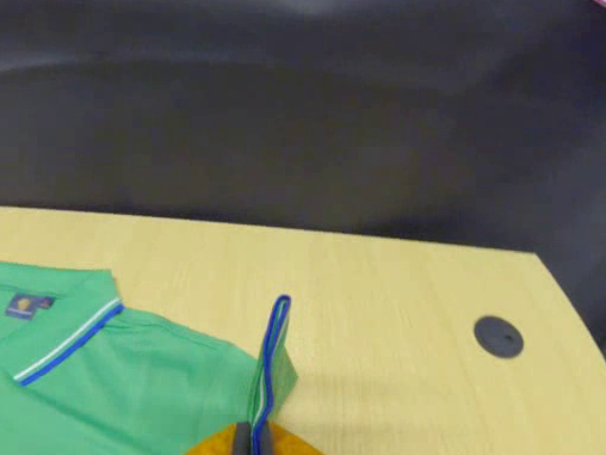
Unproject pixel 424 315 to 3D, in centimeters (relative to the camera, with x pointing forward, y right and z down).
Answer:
(32.1, 10.9, 8.5)

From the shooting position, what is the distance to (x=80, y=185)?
0.364 meters

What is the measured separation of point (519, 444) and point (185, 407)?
24.4 centimetres

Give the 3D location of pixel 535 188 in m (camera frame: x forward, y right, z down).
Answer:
(0.382, 0.267, -0.057)

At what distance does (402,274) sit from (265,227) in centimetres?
15.3

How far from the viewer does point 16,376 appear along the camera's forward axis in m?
0.188

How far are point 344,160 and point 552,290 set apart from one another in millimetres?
304

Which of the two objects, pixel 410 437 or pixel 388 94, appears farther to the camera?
pixel 388 94

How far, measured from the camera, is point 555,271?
463 millimetres

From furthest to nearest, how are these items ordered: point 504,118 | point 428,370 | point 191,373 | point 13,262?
1. point 504,118
2. point 13,262
3. point 428,370
4. point 191,373

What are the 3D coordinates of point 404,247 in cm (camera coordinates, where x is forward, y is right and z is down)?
(41.2, 11.2, 2.3)

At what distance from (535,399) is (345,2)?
0.395 m

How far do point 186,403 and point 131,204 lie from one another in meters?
0.260

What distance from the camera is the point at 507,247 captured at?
442 mm

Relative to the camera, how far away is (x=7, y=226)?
33.5 cm

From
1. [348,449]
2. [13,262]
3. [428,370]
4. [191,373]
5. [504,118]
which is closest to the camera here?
[348,449]

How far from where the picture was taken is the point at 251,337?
272 mm

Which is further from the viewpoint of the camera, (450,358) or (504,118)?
(504,118)

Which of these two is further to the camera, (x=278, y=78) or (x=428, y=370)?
(x=278, y=78)

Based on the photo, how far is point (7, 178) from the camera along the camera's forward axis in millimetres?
347

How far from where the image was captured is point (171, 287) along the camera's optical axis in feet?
1.000

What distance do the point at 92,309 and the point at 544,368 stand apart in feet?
1.286

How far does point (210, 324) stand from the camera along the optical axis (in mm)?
277
